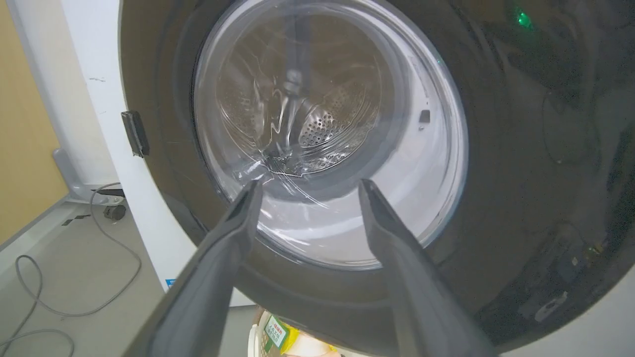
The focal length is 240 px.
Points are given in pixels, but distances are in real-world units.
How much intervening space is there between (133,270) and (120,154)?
50.1cm

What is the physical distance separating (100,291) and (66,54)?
71.7cm

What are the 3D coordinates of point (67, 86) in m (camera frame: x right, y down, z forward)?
(-0.808, -0.279, 0.752)

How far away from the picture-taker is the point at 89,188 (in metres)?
0.914

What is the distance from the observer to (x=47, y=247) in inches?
29.16

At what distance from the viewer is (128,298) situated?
0.607 m

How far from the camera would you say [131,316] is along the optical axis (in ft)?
1.864

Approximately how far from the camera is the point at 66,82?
746 mm

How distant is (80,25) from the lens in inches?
10.97

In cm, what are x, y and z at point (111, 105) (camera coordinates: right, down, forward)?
(-27.9, -9.1, 32.4)

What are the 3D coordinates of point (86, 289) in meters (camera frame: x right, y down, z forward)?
(-0.617, 0.319, 0.624)

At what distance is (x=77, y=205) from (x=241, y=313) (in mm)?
834

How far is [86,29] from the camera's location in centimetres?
28.1

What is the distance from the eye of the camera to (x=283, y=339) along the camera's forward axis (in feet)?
1.387

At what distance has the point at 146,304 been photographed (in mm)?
596
